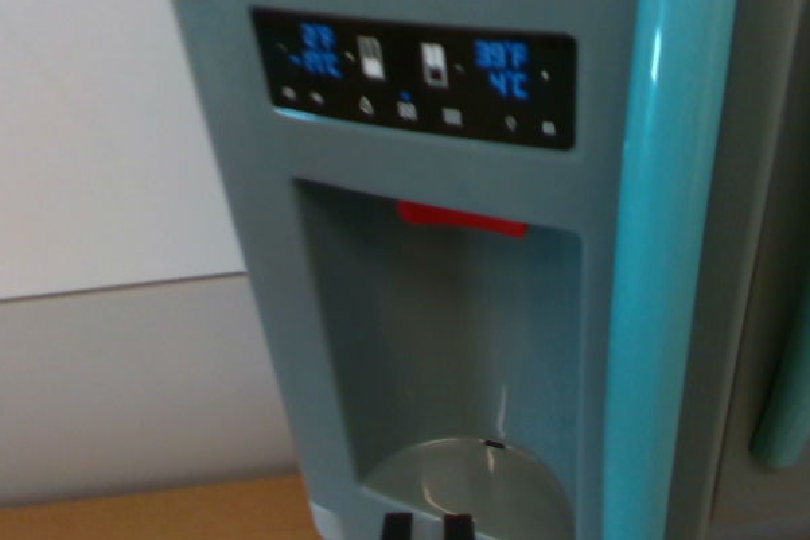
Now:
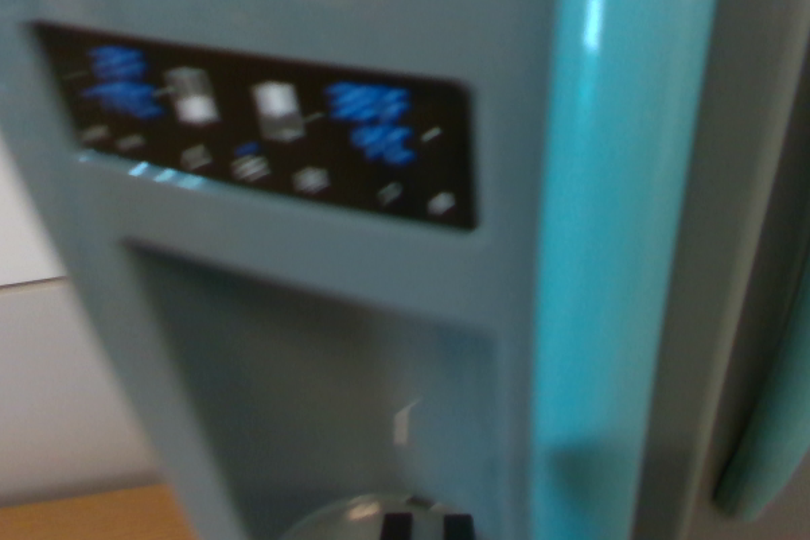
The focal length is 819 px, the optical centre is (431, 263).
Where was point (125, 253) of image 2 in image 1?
[293, 190]
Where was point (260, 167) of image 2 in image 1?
[409, 110]
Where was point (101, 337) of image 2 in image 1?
[256, 270]
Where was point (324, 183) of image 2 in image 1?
[458, 121]
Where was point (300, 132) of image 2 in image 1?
[444, 81]
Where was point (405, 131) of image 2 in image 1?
[522, 75]
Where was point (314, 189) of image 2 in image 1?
[454, 123]
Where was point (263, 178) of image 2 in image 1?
[412, 119]
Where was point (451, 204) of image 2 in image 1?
[551, 129]
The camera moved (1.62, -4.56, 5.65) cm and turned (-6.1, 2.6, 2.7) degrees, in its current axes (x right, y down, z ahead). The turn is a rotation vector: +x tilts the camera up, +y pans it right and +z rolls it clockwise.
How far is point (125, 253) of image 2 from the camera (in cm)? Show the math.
Match in image 1: (293, 190)
Lens distortion: small
With the camera's turn undone = (293, 190) rotated by (6.1, -2.6, -2.7) degrees = (247, 108)
Shift in y = 108 - 253 = -145 px
Pixels from centre = 108 - 263 = -155 px
Depth = (focal length * move down - pixels from centre * move ahead) / shift = (819 * (-4.56) - (-155) * 5.65) / (-145) = (-3734.64 - (-875.75)) / (-145) = -2858.89 / (-145) = 19.7 cm
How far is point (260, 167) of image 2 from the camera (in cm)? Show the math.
Match in image 1: (409, 110)
Lens distortion: small
With the camera's turn undone = (409, 110) rotated by (6.1, -2.6, -2.7) degrees = (361, 19)
Shift in y = 19 - 167 = -148 px
Pixels from centre = 19 - 263 = -244 px
Depth = (focal length * move down - pixels from centre * move ahead) / shift = (819 * (-4.56) - (-244) * 5.65) / (-148) = (-3734.64 - (-1378.6)) / (-148) = -2356.04 / (-148) = 15.9 cm
